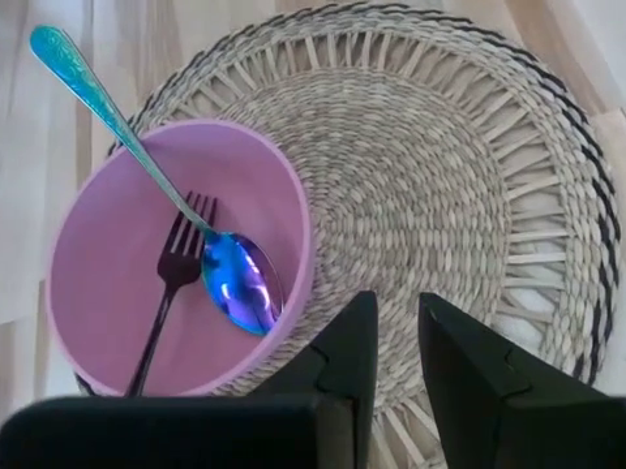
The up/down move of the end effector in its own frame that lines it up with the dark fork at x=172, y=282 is 5.6 cm down.
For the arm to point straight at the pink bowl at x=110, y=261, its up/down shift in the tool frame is 4.7 cm down.
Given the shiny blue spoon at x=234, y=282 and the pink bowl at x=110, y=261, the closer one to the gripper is the shiny blue spoon.
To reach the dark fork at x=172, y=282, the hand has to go left.
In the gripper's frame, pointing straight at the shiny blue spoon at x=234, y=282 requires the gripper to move down.
